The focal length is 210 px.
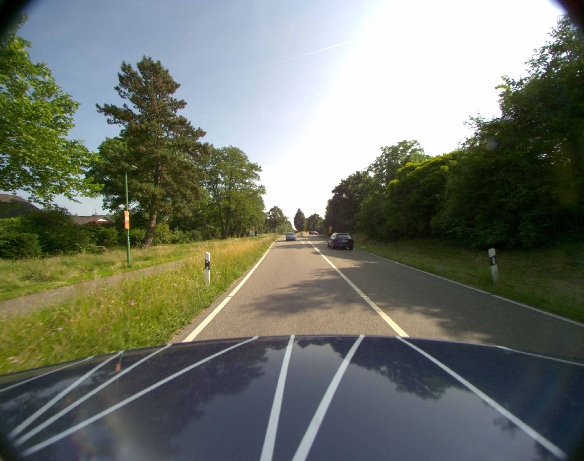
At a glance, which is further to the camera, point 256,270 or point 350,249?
point 350,249

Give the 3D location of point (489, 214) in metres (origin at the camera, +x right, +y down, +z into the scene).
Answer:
(9.16, -0.84, 9.59)

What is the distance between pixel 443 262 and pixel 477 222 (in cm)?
237

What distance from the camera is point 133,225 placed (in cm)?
2702

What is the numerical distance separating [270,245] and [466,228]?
18142 millimetres

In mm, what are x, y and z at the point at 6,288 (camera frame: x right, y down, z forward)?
(-8977, 1750, 6432)

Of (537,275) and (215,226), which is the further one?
(215,226)

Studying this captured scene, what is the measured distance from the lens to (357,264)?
34.2 feet

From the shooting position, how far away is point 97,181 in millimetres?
22733

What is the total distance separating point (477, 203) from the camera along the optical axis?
994cm

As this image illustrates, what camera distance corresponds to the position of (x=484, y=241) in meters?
9.84

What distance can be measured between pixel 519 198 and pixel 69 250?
25.8m

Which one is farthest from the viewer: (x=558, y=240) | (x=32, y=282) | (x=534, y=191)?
(x=534, y=191)

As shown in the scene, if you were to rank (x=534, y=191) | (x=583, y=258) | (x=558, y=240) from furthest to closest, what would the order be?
(x=534, y=191) → (x=558, y=240) → (x=583, y=258)

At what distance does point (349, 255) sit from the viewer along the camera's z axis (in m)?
14.5

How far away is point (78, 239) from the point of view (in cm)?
1416

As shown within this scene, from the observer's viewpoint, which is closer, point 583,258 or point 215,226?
point 583,258

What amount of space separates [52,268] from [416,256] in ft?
61.9

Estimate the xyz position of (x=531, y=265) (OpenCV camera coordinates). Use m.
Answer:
(9.05, 1.23, 7.80)

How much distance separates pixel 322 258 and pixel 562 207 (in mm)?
10030

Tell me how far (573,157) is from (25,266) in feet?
76.9

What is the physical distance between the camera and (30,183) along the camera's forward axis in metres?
9.13

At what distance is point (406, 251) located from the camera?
53.1 ft
